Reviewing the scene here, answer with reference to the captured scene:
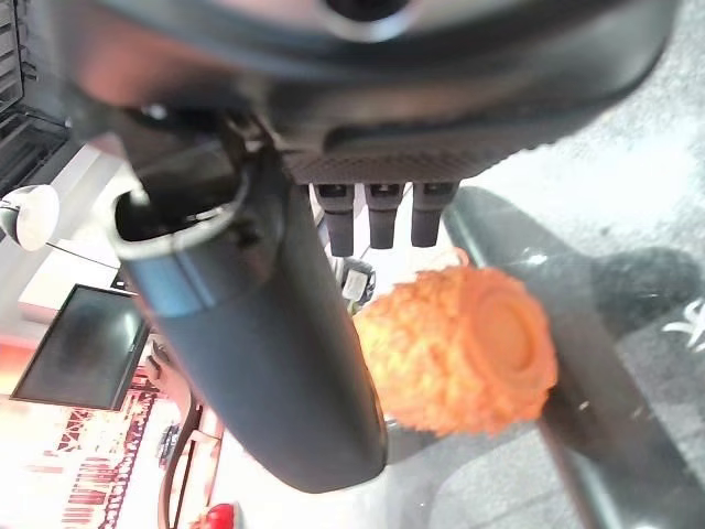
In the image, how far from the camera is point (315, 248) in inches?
2.55

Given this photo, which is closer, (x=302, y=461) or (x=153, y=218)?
(x=153, y=218)

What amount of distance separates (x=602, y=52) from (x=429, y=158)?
28 mm

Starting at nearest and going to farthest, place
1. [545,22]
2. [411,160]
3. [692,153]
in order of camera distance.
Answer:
[545,22], [411,160], [692,153]

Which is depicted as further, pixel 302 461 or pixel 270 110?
pixel 302 461

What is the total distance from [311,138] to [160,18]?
25 mm

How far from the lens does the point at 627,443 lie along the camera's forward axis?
137 millimetres

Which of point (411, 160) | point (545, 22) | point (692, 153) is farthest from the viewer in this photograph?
point (692, 153)

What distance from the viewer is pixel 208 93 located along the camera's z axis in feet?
0.165

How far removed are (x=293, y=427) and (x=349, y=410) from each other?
0.046 feet

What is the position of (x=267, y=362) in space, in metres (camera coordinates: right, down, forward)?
(-0.015, 0.016, 0.060)

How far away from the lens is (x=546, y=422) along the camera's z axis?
0.153 meters

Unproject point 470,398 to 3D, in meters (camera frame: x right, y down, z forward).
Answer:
(0.042, 0.042, 0.113)

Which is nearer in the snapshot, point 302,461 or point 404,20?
point 404,20

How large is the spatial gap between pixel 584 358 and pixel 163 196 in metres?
0.188

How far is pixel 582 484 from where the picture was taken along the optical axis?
5.33 inches

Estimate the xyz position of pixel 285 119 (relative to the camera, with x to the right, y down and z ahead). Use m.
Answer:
(-0.011, -0.026, 0.055)

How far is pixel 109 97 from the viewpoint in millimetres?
48

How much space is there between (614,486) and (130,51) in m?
0.195

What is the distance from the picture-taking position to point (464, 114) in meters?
0.052

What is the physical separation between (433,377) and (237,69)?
11.0cm

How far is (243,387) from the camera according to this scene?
2.42 inches

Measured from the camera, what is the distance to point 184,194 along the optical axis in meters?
0.055
